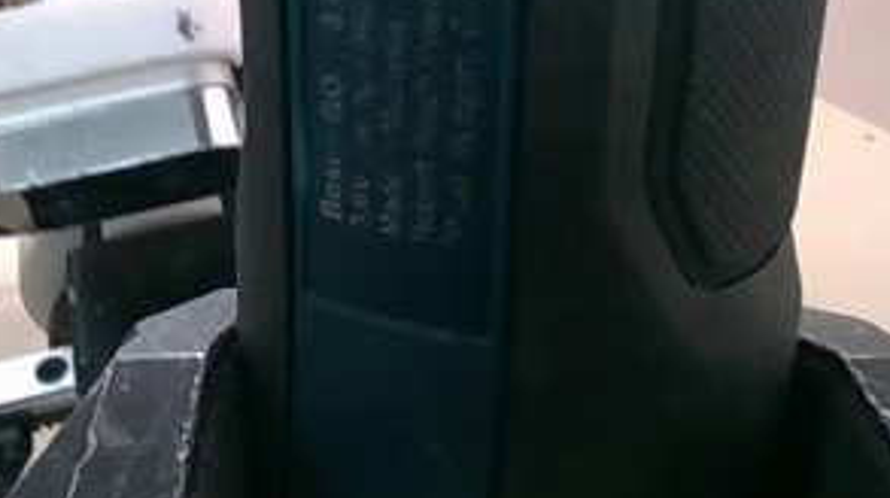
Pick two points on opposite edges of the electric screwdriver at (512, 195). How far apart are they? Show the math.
Actual size ≈ 3.3 cm
Endpoints: (241, 195), (794, 195)
Size in pixels = 794 - 241 = 553 px
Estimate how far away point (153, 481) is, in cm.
6.6
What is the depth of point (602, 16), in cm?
6.1
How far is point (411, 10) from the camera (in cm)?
6.2
